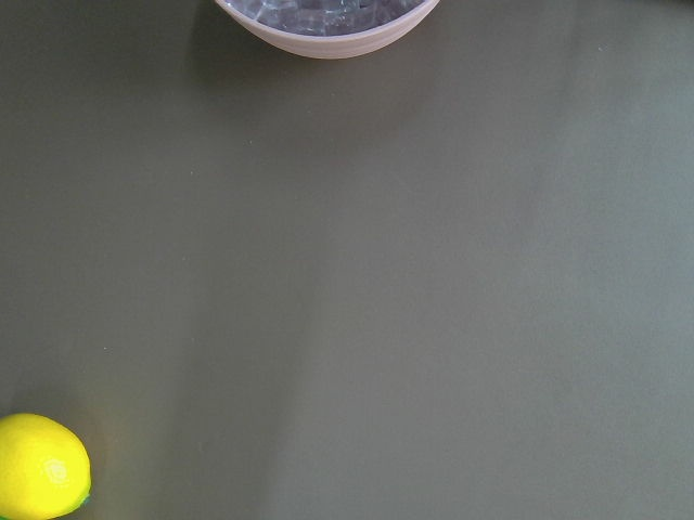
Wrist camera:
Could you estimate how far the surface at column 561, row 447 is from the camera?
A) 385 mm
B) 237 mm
A)
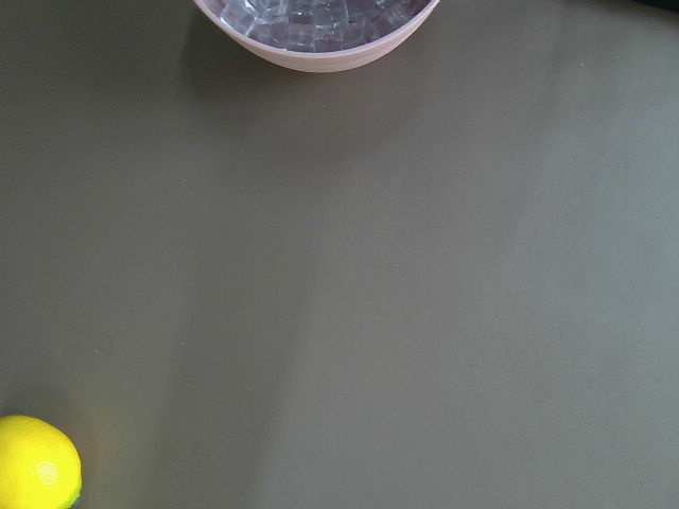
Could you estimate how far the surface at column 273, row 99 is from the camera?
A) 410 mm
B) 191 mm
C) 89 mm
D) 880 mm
A)
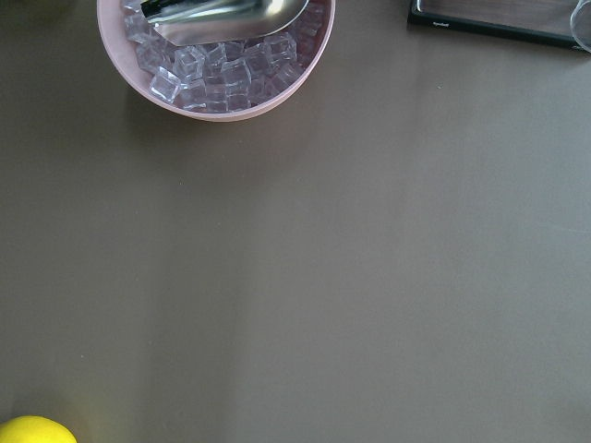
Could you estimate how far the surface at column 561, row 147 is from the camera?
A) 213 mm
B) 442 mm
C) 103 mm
B)
